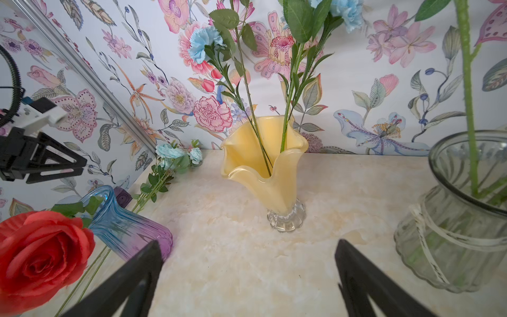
where's the blue flower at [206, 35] relative to the fingertips? xyz in centimeters, axes x right, y down, z forward
Answer: (-7.0, -23.5, 20.6)
What translation, in centimeters, carries the fingertip point onto the red rose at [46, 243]? Express it along the camera axes: x right, y down, z forward.
Answer: (-22.3, 4.4, 10.0)
What is the vector from the point where the gripper's fingertips close together to the yellow vase? Camera axes: x right, y down, z forward. Unit: centimeters.
Answer: (4.4, 2.1, 20.7)
